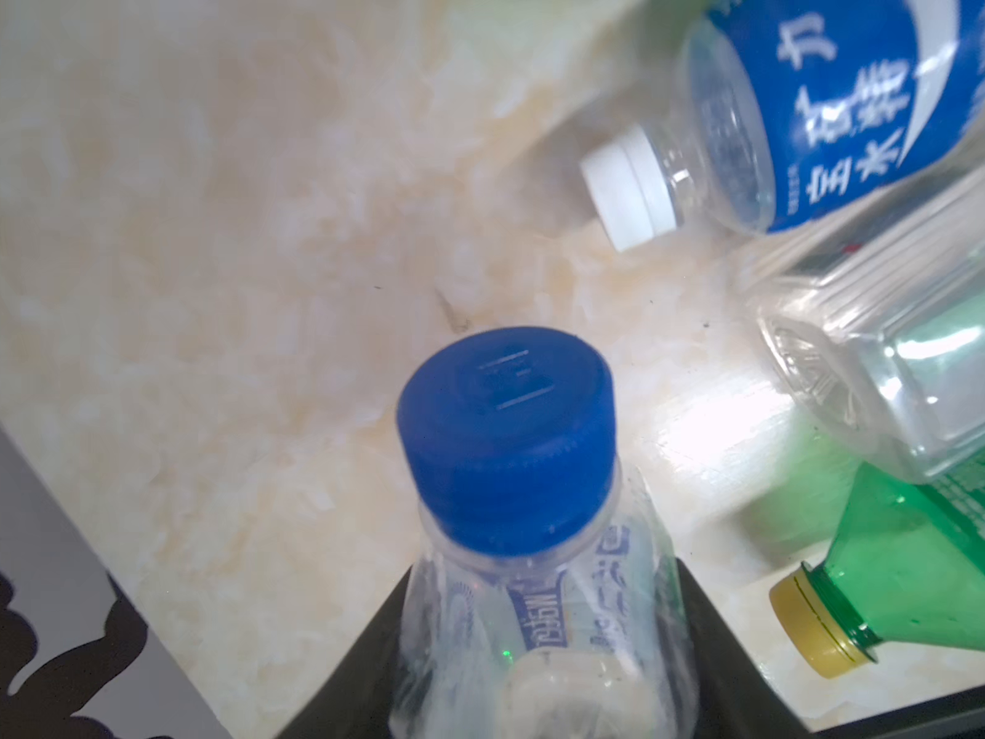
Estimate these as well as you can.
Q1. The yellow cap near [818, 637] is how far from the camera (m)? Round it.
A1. About 0.14 m.

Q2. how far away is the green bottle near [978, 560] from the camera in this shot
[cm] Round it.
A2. About 11 cm.

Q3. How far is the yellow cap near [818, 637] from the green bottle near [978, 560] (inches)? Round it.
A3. About 2 in.

